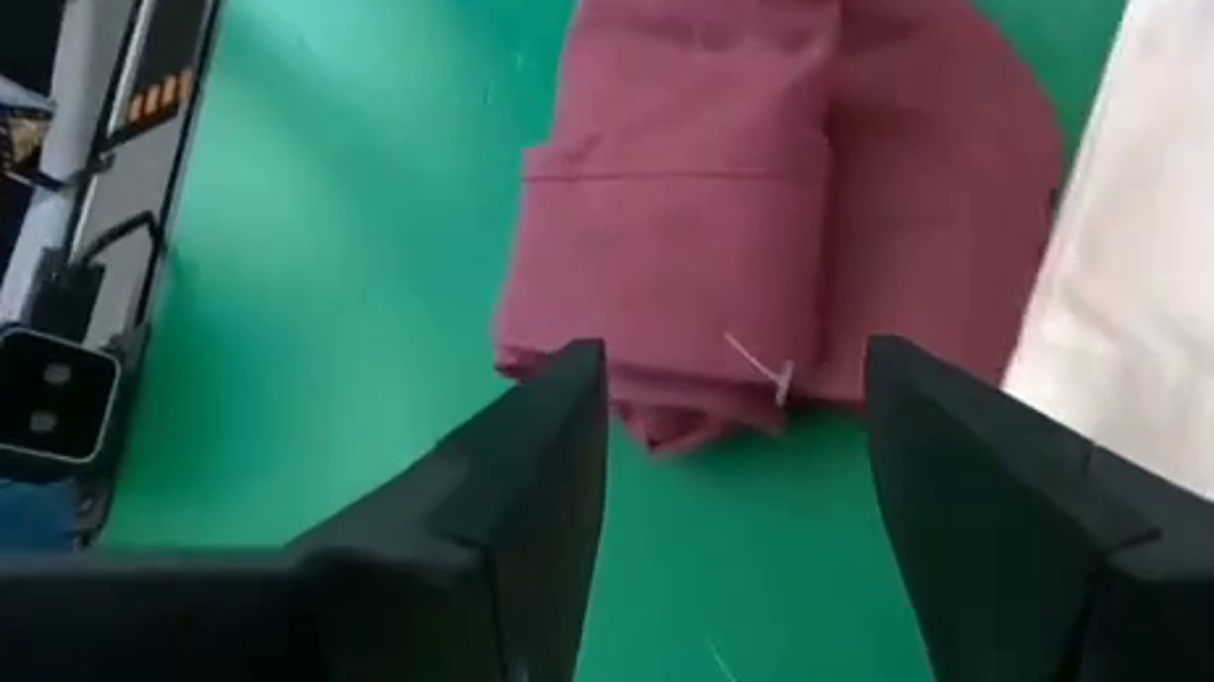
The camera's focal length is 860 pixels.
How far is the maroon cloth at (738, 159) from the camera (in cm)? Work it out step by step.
True size ≈ 11.9 cm
Opposite edges: (559, 104), (1040, 252)
Size in pixels = √((1040 - 559)² + (252 - 104)²) = 503 px
Distance from the camera = focal length × true size / size in pixels = 860 × 11.9 / 503 = 20.3 cm
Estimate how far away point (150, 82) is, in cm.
218.0
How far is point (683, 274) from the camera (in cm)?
18.7
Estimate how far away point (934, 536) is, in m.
0.088
